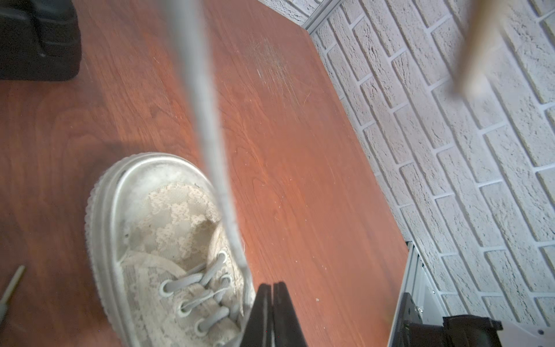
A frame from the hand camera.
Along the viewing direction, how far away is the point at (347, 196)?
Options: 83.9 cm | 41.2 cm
41.2 cm

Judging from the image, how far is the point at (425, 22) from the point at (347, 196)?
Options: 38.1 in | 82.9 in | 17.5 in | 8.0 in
17.5 in

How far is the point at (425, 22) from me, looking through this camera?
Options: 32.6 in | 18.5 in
18.5 in

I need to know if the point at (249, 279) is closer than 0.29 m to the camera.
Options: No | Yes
Yes

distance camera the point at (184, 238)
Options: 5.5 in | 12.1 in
5.5 in

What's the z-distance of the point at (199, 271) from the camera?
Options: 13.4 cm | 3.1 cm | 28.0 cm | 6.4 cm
13.4 cm

